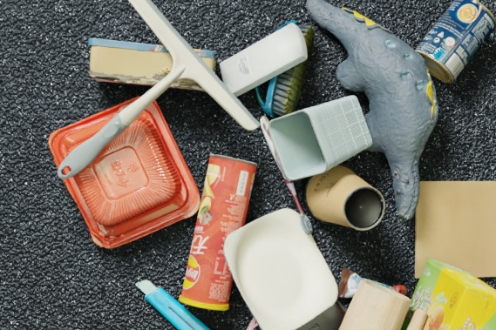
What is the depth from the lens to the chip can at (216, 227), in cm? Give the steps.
Opposite edges: (234, 158), (202, 308)
Actual size across the view: about 21.9 cm
Apparent size = sqrt((234 - 202)^2 + (308 - 158)^2) = 153 px
Focal length: about 800 px
Distance from the camera = focal length * actual size / apparent size = 800 * 21.9 / 153 = 114.5 cm
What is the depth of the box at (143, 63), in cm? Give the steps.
Opposite edges: (89, 56), (214, 69)
Actual size across the view: about 17.3 cm
Apparent size = sqrt((214 - 89)^2 + (69 - 56)^2) = 126 px
Distance from the camera = focal length * actual size / apparent size = 800 * 17.3 / 126 = 109.8 cm
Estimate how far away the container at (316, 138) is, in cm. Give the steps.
Opposite edges: (271, 152), (367, 125)
Actual size across the view: about 14.1 cm
Apparent size = sqrt((367 - 271)^2 + (152 - 125)^2) = 100 px
Distance from the camera = focal length * actual size / apparent size = 800 * 14.1 / 100 = 112.8 cm
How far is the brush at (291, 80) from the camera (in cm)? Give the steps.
Opposite edges: (314, 33), (262, 109)
Actual size across the view: about 13.4 cm
Apparent size = sqrt((314 - 262)^2 + (109 - 33)^2) = 92 px
Distance from the camera = focal length * actual size / apparent size = 800 * 13.4 / 92 = 116.5 cm
